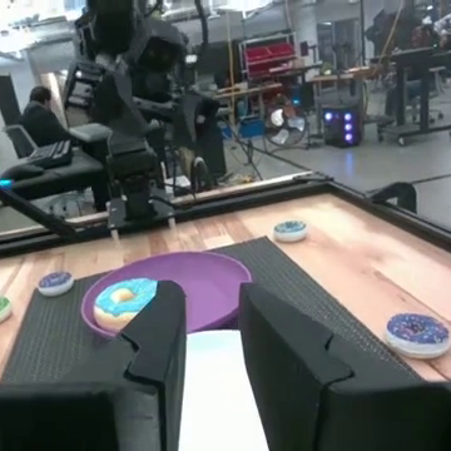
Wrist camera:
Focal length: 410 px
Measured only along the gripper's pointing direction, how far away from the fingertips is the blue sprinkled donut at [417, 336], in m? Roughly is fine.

~0.19 m.

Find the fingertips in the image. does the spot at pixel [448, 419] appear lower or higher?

Lower.

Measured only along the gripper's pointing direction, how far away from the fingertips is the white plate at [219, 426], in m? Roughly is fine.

~0.14 m.

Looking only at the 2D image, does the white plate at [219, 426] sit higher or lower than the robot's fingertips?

Lower.

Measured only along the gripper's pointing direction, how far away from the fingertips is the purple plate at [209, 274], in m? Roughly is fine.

~0.37 m.

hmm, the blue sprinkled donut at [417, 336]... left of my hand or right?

Right.

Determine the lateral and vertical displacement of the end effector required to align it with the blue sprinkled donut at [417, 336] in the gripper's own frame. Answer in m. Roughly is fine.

Right 0.19 m and down 0.15 m.

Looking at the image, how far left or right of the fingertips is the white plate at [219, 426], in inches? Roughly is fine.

Right 1 in.

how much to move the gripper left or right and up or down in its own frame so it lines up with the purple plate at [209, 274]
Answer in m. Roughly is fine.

Right 0.04 m and down 0.18 m.

